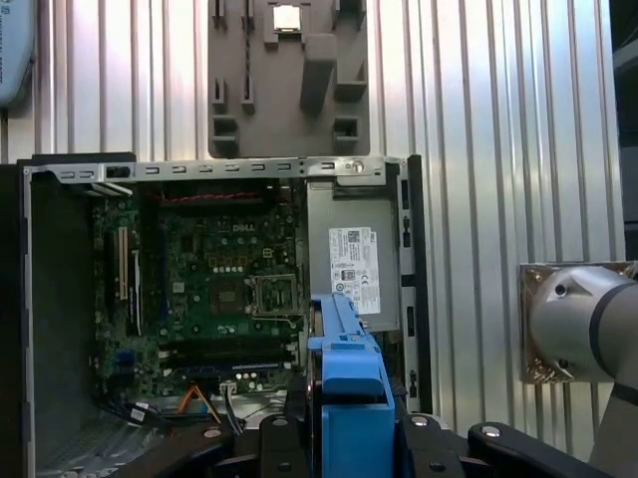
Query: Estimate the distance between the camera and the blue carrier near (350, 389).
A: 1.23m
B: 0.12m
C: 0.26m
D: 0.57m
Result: B
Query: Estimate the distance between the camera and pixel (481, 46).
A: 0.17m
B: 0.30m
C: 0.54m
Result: C
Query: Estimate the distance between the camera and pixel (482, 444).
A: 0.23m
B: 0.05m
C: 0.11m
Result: C
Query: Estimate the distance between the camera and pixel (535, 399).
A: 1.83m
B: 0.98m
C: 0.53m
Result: C
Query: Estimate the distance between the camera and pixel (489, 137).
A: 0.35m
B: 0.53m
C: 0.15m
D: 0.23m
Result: B
